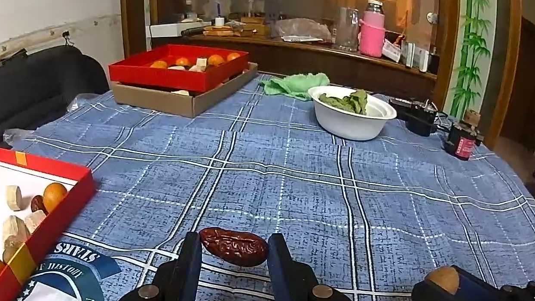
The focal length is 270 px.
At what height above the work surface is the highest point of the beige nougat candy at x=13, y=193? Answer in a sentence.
It reaches 0.032 m.

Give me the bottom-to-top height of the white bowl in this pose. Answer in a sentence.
It's 0.049 m tall.

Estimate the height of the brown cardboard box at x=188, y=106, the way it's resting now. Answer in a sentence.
I'd say 0.031 m.

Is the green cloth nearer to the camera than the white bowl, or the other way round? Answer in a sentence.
Pretty sure it's the white bowl.

